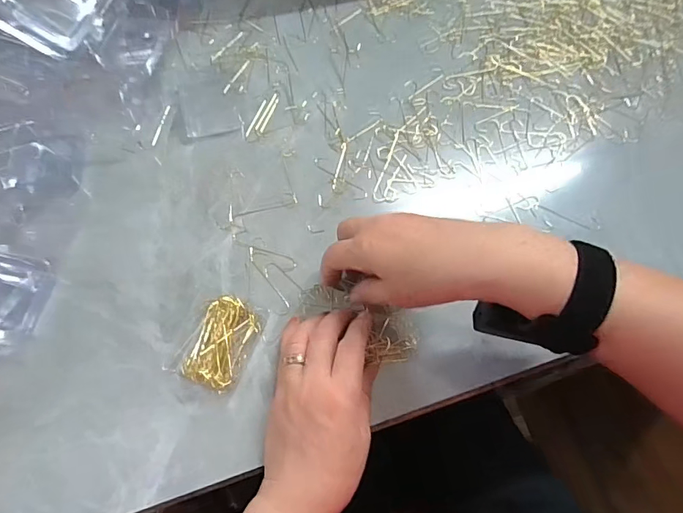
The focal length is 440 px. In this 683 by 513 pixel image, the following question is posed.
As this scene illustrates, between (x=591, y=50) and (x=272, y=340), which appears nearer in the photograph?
(x=272, y=340)

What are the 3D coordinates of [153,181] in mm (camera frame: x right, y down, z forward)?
(-183, -73, 426)

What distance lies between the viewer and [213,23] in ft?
1.703

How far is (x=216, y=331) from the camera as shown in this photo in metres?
0.351

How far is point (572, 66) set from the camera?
0.510 meters

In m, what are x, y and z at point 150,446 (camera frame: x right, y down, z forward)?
(-0.142, 0.141, 0.326)

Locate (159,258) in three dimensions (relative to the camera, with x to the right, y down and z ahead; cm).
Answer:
(-16.3, 0.2, 39.2)

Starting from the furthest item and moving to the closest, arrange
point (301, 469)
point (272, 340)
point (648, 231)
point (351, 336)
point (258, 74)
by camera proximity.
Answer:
point (258, 74) > point (648, 231) > point (272, 340) > point (351, 336) > point (301, 469)

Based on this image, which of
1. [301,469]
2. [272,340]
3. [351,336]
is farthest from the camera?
[272,340]

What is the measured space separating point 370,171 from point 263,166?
10.5cm

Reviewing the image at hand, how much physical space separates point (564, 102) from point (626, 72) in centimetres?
10.0

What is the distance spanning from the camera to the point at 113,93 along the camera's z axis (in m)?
0.456

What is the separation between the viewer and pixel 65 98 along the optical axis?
44.2 cm

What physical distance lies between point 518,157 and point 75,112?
452mm

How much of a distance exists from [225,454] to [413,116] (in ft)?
1.195

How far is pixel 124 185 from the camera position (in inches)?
16.70

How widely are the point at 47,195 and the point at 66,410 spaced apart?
0.202m

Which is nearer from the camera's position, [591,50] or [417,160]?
[417,160]

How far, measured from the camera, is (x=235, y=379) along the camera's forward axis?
0.344 metres

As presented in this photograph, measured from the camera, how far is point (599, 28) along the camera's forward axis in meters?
0.538

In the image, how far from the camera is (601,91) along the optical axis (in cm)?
50.2

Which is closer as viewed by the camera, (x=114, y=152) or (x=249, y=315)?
(x=249, y=315)

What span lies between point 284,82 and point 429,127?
16.5 cm
